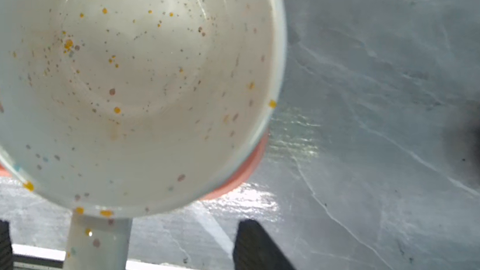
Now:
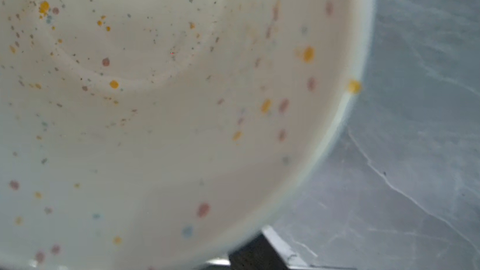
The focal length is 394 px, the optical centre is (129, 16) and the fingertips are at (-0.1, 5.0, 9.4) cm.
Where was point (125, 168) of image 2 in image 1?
[128, 160]
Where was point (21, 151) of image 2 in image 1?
[58, 140]
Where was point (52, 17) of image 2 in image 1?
[74, 52]
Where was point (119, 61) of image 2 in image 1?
[123, 92]
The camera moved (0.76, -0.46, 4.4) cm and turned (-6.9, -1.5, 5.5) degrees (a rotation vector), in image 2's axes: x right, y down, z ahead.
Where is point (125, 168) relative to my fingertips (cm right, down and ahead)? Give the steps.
In image 1: (128, 160)
Lens distortion: small
With the camera's turn undone = (128, 160) rotated by (6.9, 1.5, -5.5) degrees = (149, 107)
Disparity in y = 107 - 168 = -61 px
Pixels from centre = 107 - 16 = 91 px
Depth = (focal length * move down - pixels from centre * move ahead) / disparity = (394 * (-0.46) - 91 * 4.4) / (-61) = (-181.24 - 400.4) / (-61) = -581.64 / (-61) = 9.5 cm
Right of the camera ~ -0.1 cm
Down from the camera ~ 3.5 cm
Offset = (right, down, depth) - fingertips = (-0.1, 3.5, 9.5) - (-0.1, 5.0, 9.4) = (0.0, -1.5, 0.1) cm
Between the fingers? maybe
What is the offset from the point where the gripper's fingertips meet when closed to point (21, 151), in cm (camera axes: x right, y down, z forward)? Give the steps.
In image 1: (58, 140)
Lens distortion: small
With the camera's turn undone = (58, 140) rotated by (6.9, 1.5, -5.5) degrees = (80, 95)
Disparity in x = 80 - 21 = 59 px
Pixels from centre = 80 - 129 = -49 px
Depth = (focal length * move right - pixels from centre * move ahead) / disparity = (394 * 0.76 - (-49) * 4.4) / 59 = (299.44 - (-215.6)) / 59 = 515.04 / 59 = 8.7 cm
Right of the camera ~ -2.4 cm
Down from the camera ~ 2.8 cm
Offset = (right, down, depth) - fingertips = (-2.4, 2.8, 8.7) - (-0.1, 5.0, 9.4) = (-2.3, -2.2, -0.7) cm
Between the fingers? no
